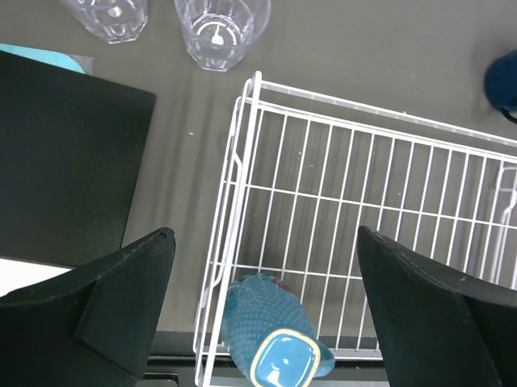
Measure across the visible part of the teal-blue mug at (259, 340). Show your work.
Actual size ≈ 7.1 cm
Edges: (232, 358), (305, 312)
Apparent size = √((305 - 232)² + (358 - 312)²) = 86 px
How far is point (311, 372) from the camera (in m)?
0.23
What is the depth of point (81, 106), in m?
0.33
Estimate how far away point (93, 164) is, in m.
0.33
